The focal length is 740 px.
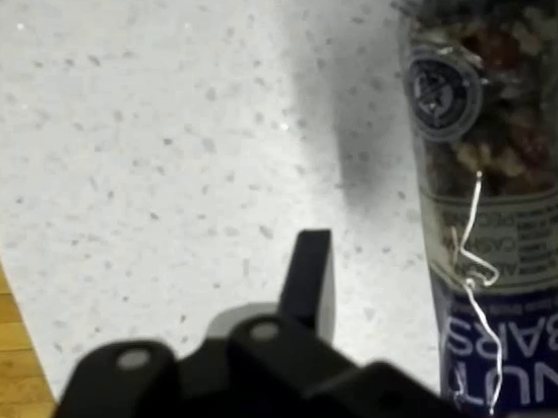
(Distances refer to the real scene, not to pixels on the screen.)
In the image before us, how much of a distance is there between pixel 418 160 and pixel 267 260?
0.171 ft

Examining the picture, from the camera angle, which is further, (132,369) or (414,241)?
(414,241)

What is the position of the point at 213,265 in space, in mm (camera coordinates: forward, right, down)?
(197, -16, 14)

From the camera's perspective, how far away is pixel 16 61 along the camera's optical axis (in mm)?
182

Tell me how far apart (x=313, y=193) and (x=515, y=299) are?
0.054 metres

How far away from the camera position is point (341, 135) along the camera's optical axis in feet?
0.567

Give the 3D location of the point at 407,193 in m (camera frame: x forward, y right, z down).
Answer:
(0.176, 0.031, -0.004)

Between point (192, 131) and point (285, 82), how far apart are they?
2.6cm

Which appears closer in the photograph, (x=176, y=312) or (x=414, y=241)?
(x=414, y=241)

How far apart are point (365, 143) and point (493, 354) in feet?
0.189

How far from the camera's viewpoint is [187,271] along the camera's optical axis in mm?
199

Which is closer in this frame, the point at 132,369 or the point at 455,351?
the point at 132,369

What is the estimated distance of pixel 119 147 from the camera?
18.7 cm

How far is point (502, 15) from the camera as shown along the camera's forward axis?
13.8 cm

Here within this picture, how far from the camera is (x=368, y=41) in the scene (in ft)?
0.529

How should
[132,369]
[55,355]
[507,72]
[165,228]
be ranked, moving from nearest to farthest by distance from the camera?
1. [132,369]
2. [507,72]
3. [165,228]
4. [55,355]

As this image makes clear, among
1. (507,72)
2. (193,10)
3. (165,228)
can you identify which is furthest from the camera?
(165,228)

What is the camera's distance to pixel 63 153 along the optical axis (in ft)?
0.627

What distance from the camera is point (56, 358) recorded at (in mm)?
223

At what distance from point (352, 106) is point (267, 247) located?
0.044m

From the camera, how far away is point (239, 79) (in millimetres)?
172

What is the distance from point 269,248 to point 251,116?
0.035m

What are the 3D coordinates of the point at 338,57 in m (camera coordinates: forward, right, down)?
(0.164, 0.013, -0.034)
